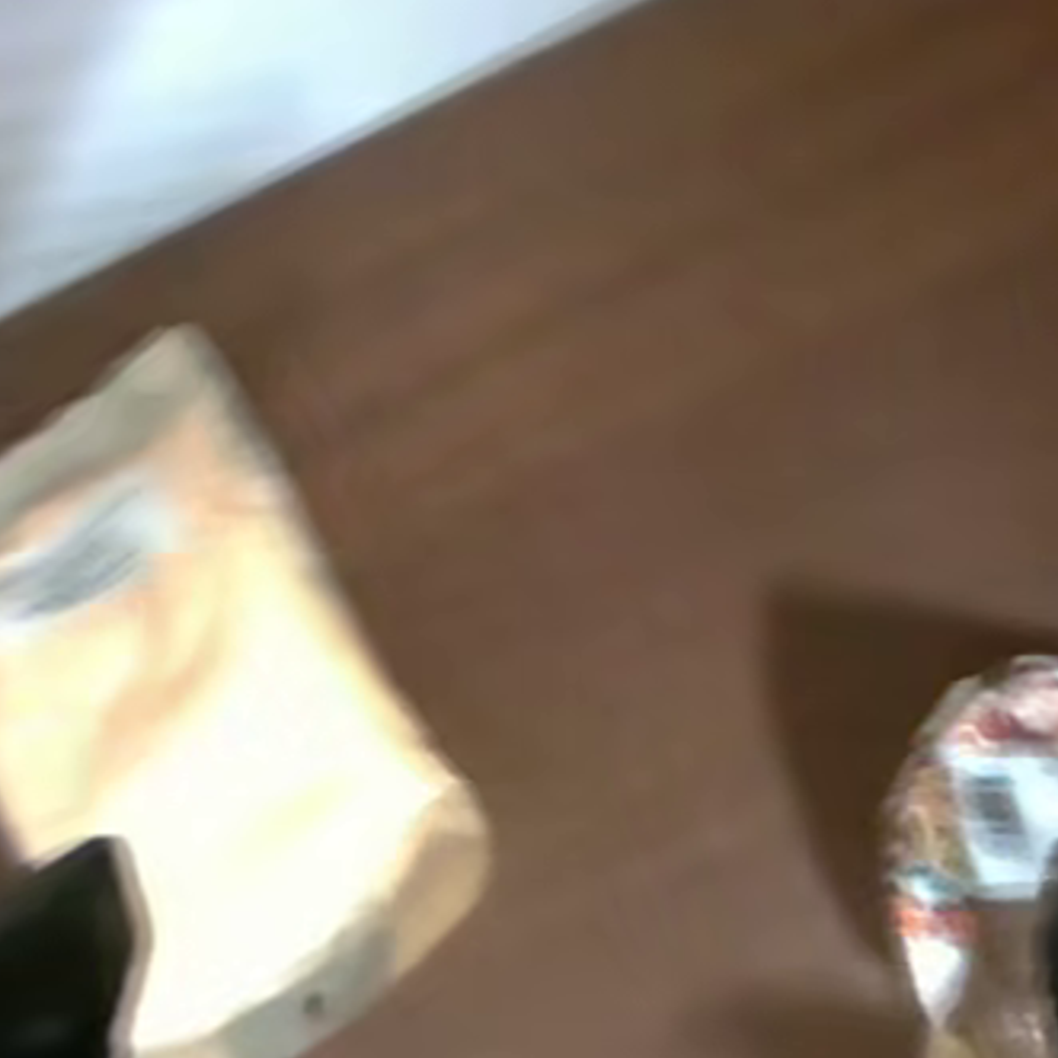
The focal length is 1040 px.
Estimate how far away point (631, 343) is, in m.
0.362
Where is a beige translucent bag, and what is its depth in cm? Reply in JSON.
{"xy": [107, 599], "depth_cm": 35.1}
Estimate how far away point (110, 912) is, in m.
0.090
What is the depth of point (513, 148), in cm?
38.1
